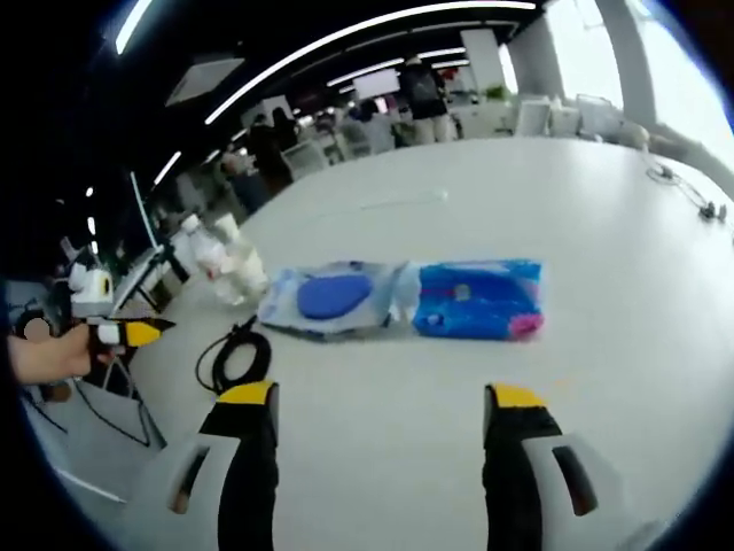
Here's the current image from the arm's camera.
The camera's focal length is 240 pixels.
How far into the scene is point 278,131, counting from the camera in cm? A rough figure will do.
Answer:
Somewhere near 269 cm.
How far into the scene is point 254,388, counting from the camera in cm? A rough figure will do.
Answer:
Somewhere near 10 cm.
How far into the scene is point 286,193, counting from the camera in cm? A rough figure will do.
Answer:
Somewhere near 96 cm.
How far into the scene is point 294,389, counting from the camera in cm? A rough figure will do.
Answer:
Somewhere near 22 cm.
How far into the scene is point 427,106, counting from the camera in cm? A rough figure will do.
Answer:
Somewhere near 207 cm.
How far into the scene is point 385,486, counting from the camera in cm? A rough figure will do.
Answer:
Somewhere near 13 cm.
